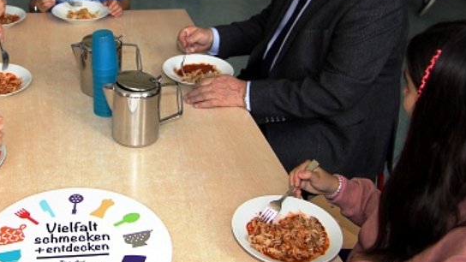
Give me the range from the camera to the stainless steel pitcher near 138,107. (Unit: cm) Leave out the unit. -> 191
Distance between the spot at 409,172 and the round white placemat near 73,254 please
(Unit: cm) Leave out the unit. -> 68
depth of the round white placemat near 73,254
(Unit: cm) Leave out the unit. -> 161
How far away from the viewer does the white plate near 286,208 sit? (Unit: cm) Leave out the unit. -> 176
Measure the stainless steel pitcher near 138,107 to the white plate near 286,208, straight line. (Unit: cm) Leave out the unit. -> 43
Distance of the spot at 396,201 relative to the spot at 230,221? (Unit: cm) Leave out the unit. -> 37
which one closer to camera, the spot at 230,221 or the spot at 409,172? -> spot at 409,172
